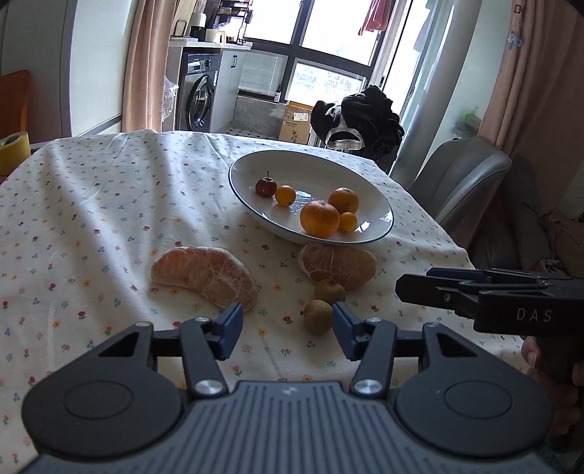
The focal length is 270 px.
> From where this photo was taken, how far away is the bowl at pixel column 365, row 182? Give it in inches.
14.9 in
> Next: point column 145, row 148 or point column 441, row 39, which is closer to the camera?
point column 145, row 148
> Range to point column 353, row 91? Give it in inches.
96.9 in
